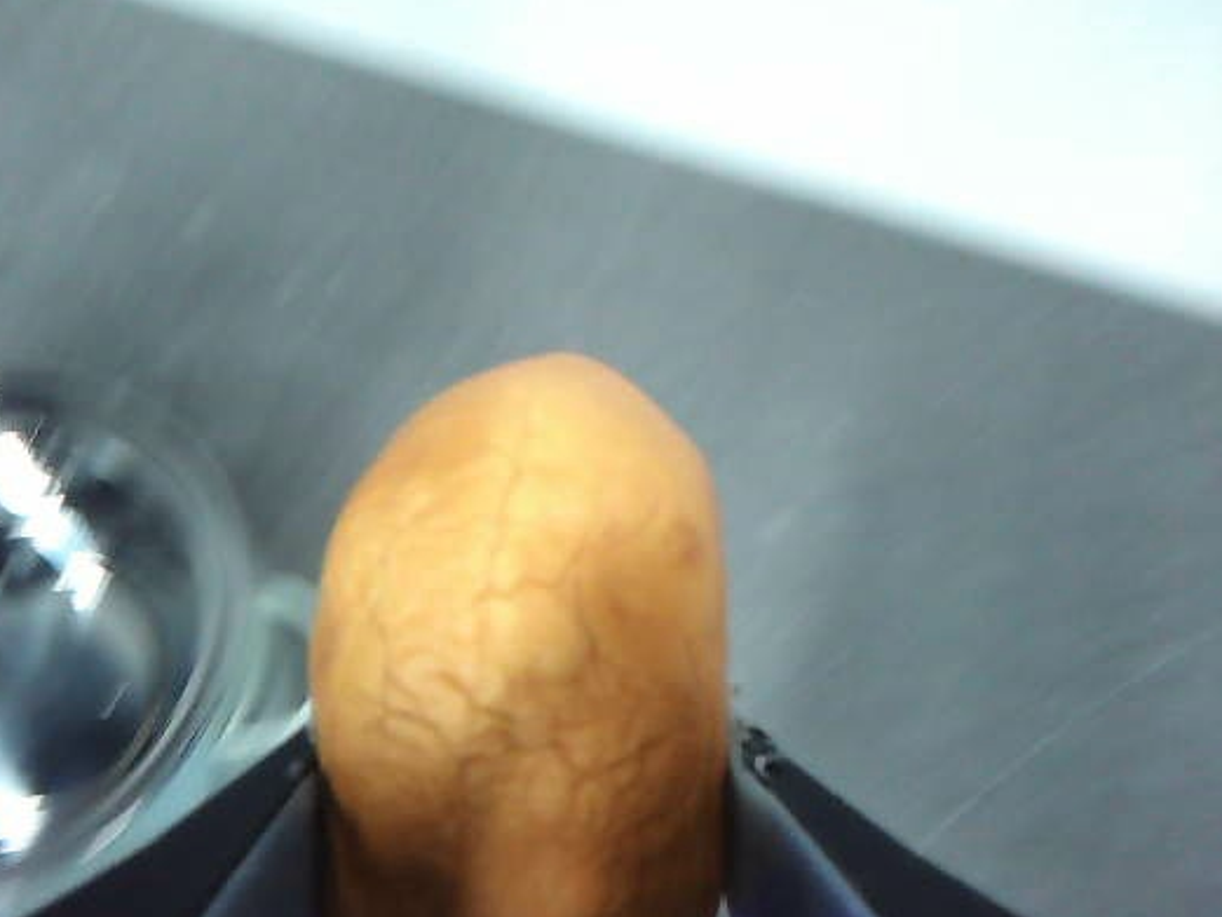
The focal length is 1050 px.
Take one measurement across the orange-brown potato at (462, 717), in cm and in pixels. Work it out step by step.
Real span: about 4.6 cm
Edges: (315, 720), (726, 713)
Span in pixels = sqrt((726 - 315)^2 + (720 - 713)^2) = 411 px
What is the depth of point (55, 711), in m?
0.50
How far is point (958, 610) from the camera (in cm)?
58.8
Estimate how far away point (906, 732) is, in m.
0.55
